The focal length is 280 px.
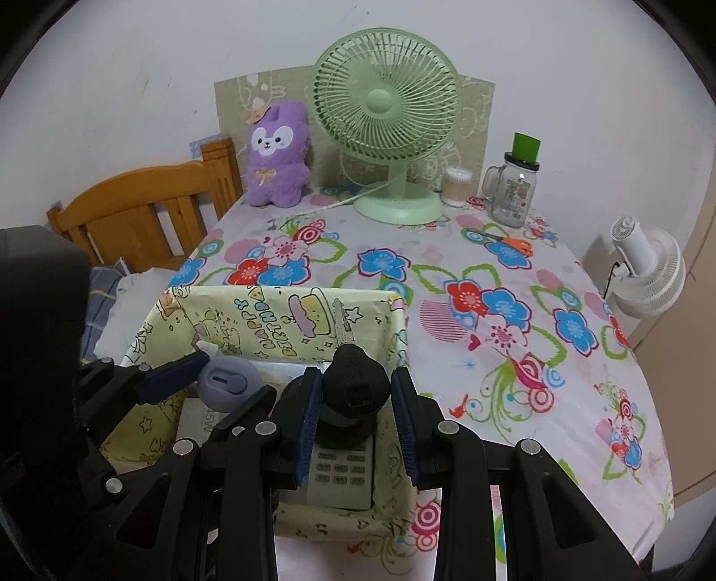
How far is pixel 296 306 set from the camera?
0.647 ft

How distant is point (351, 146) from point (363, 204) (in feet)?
0.428

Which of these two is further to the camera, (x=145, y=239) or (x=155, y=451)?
(x=145, y=239)

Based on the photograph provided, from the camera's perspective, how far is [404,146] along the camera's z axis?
1.101 ft

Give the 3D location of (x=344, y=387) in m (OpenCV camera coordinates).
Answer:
(-0.005, 0.035, 0.115)

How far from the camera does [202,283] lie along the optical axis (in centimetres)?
34.7

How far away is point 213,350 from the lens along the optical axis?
0.208m

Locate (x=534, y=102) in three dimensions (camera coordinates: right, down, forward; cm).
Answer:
(38.8, -44.3, 37.5)

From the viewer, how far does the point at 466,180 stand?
0.471m

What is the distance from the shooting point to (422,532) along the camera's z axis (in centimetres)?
15.0

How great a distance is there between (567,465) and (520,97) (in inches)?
25.51

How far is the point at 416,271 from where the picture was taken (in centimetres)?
36.0

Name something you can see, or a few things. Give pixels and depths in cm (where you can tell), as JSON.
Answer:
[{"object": "remote", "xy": [343, 469], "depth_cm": 16.5}, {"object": "green fan", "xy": [387, 94], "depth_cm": 26.9}, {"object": "purple plush", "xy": [278, 157], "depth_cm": 44.2}, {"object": "glass jar", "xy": [515, 188]}, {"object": "black-headed key", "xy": [354, 380], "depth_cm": 11.7}]

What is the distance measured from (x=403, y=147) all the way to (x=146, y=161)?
0.667 metres

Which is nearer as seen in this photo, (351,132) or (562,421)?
(562,421)

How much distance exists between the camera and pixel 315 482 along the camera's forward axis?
15.8 cm

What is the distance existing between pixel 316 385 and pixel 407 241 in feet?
1.126

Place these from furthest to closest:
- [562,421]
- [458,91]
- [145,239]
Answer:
[145,239] → [458,91] → [562,421]
